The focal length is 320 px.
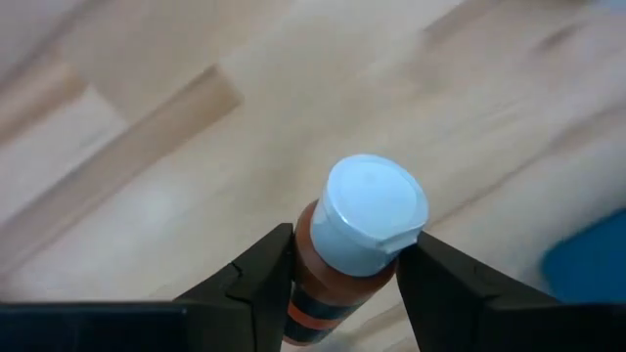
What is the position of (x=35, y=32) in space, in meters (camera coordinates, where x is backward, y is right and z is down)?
(-0.134, -0.119, -0.062)

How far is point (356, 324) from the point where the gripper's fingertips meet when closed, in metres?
0.177

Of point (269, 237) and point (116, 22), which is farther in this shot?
point (116, 22)

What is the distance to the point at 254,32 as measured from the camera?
5.78 inches

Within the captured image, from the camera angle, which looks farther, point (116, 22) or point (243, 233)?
point (243, 233)

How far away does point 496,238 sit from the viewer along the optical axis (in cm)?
23.5

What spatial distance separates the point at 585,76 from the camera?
184 mm

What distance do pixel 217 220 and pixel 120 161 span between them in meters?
0.061

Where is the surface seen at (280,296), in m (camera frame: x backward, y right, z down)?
(-0.081, -0.009, 0.030)

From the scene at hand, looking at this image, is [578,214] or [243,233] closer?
[243,233]

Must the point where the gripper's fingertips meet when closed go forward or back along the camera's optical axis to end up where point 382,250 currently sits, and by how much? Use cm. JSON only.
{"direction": "back", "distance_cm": 3.2}

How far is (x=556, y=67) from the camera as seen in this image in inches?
7.05

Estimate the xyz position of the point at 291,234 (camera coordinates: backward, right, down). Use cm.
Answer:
(-9.5, -0.7, 1.6)

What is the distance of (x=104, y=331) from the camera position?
35 mm

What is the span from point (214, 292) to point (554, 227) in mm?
270

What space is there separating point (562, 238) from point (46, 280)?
36.3 centimetres

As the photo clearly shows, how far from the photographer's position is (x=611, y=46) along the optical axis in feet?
0.585

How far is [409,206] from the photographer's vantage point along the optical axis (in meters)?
0.082

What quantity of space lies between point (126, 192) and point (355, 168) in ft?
0.474

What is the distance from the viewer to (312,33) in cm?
15.1

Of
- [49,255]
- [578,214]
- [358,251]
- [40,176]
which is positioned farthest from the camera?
[578,214]

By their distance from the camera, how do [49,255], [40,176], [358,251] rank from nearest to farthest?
[358,251] < [40,176] < [49,255]

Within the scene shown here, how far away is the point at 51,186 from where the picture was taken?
16.5 cm

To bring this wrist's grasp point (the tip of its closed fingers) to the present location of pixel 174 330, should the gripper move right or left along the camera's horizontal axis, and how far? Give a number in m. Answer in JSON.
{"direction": "left", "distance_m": 0.026}

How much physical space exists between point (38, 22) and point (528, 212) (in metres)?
0.302

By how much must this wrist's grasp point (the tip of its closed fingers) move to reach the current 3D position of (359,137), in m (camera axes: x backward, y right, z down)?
(-0.070, 0.015, -0.043)

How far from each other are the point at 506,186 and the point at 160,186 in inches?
8.60
